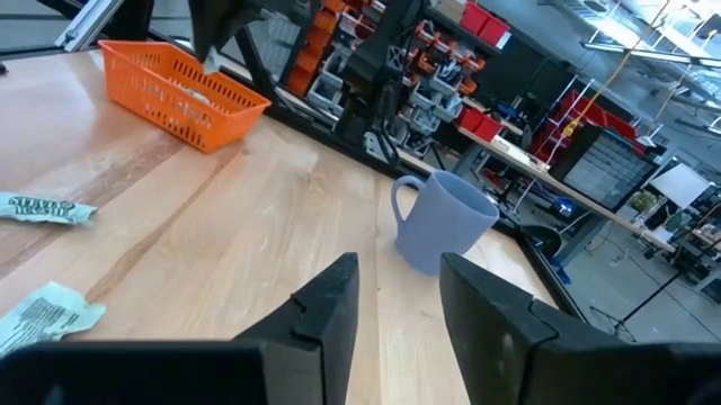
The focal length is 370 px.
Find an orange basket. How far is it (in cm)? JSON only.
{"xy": [198, 105], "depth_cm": 36.8}
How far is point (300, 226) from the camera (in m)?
0.38
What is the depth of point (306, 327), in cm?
6.2
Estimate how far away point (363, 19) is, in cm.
207.1
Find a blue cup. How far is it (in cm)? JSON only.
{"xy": [454, 213], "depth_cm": 37.5}
